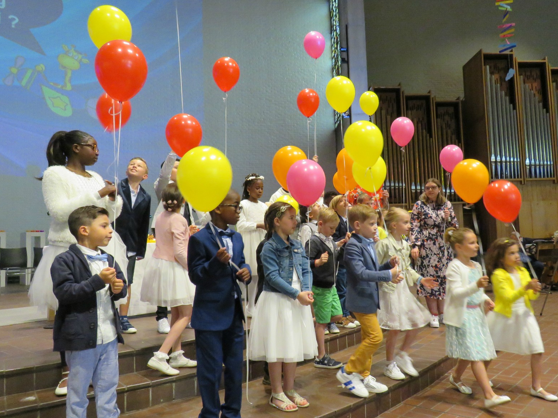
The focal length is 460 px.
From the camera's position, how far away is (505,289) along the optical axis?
10.1 ft

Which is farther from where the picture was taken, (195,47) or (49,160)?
(195,47)

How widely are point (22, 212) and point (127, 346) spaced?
6.19 meters

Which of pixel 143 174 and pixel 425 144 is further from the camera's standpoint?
pixel 425 144

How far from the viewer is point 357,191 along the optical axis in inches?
203

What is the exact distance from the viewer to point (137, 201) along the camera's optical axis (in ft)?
12.0

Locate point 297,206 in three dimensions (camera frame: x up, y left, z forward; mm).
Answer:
(21, -159, 3916)

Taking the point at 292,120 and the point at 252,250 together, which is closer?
the point at 252,250

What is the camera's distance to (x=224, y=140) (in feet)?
33.1

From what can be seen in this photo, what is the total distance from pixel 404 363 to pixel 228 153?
709 centimetres

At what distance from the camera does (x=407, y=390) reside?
10.6 ft

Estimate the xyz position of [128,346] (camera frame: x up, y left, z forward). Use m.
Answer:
(-0.94, 1.02, 3.24)

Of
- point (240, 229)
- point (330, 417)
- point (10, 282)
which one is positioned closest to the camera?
point (330, 417)

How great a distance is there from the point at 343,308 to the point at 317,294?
1.09 m

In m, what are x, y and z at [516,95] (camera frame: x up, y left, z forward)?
(2.23, -4.64, 8.81)

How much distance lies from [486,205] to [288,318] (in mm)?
2218

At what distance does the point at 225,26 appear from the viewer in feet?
32.8

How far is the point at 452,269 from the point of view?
122 inches

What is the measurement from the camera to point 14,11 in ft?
26.1

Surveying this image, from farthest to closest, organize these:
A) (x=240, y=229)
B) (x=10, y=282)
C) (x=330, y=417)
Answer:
(x=10, y=282)
(x=240, y=229)
(x=330, y=417)

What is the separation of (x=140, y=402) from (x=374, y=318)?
151 centimetres

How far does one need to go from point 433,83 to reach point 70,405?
10286 mm

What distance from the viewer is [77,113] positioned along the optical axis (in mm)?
8253
